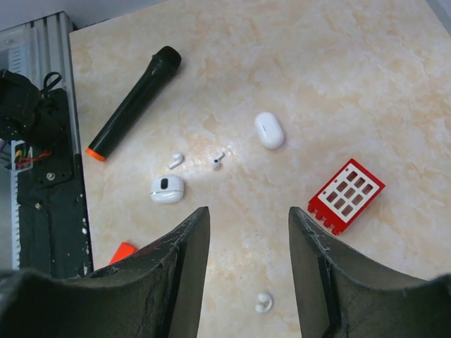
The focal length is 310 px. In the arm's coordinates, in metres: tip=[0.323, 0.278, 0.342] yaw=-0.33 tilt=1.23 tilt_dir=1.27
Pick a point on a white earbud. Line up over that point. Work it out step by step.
White earbud: pixel (179, 158)
Spot straight below the gripper: (269, 260)
Gap right in the image ~ -0.152 m
Gap up in the image ~ 0.169 m
Image right, in the arm's axes = (cos(yaw), sin(yaw)) = (cos(-0.33), sin(-0.33)) = (0.946, -0.324)
Image up, in the arm's axes = (-sin(yaw), cos(yaw)) = (0.324, 0.946)
Move = gap right * image right + gap up * image up = -0.152 * (0.946, -0.324) + 0.169 * (0.324, 0.946) = (-0.089, 0.209) m
Target = tip + move = (0.323, 0.278) + (-0.089, 0.209) = (0.234, 0.487) m
Distance to move = sqrt((-0.089)**2 + 0.209**2) = 0.227 m
Lined up to begin with (within 0.02 m)? 0.227 >= 0.02, so no
